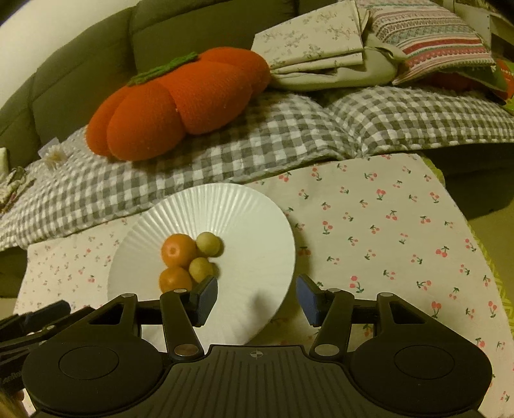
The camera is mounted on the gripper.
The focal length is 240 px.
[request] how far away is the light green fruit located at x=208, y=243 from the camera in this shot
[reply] About 0.262m
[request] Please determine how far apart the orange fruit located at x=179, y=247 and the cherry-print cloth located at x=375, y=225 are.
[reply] About 0.224m
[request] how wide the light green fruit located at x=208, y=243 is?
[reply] About 0.030m
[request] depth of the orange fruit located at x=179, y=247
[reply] About 0.249m
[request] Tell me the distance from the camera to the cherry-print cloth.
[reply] About 0.257m
